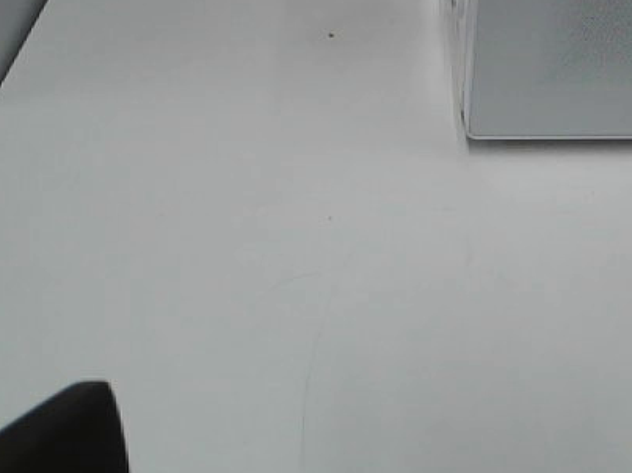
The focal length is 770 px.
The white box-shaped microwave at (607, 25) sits 0.400 meters from the gripper's fingertips.
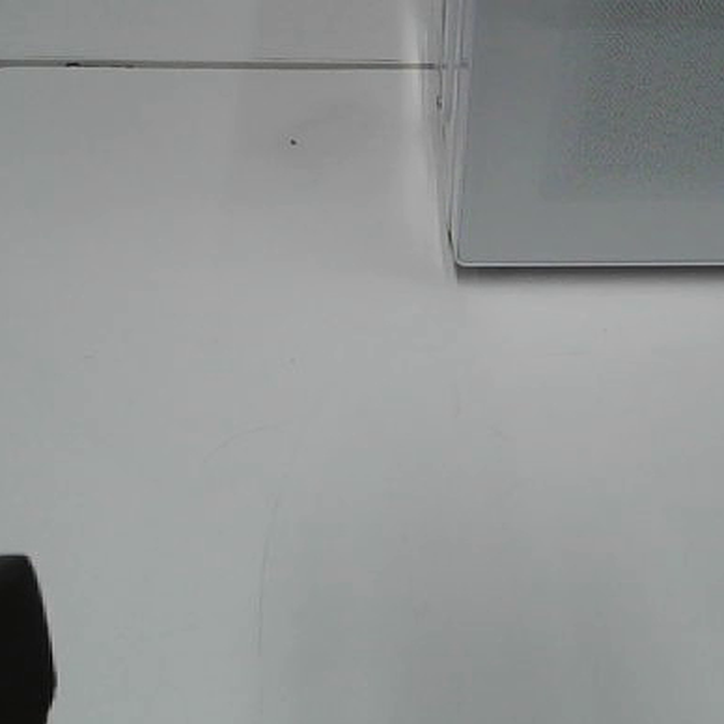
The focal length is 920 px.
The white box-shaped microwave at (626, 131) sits 0.400 meters from the gripper's fingertips.
